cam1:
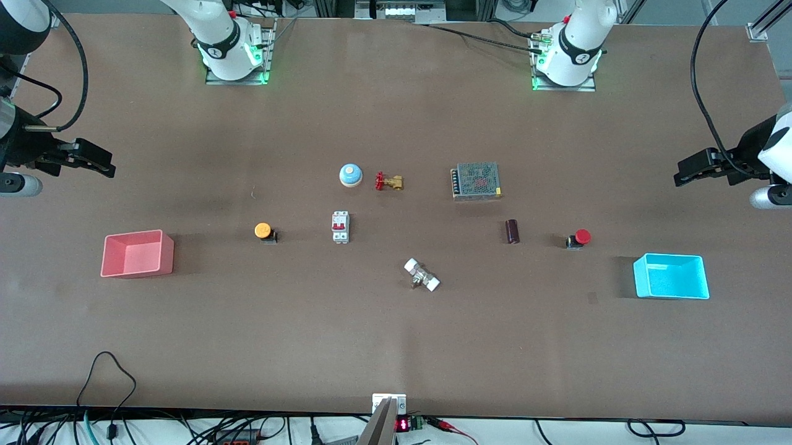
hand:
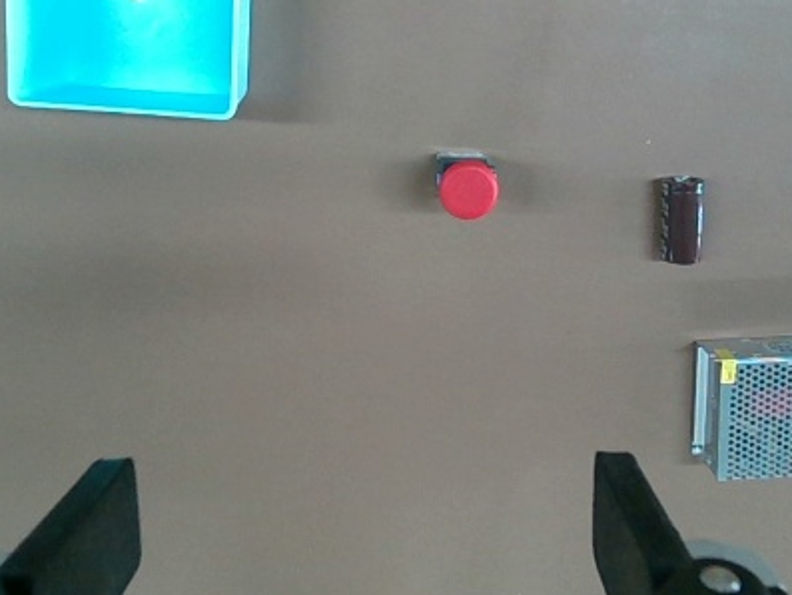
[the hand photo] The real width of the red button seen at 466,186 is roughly 3.9 cm.
